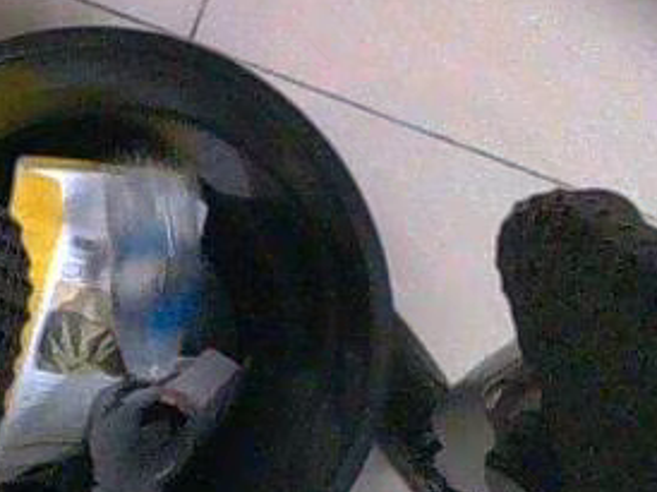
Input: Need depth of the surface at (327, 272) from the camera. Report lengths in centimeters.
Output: 44.5
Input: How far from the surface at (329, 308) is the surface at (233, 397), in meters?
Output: 0.103
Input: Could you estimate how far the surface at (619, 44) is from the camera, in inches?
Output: 28.2
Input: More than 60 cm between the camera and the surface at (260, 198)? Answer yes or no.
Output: No.
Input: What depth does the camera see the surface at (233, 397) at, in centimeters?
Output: 52.5
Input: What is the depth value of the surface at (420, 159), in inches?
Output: 26.1
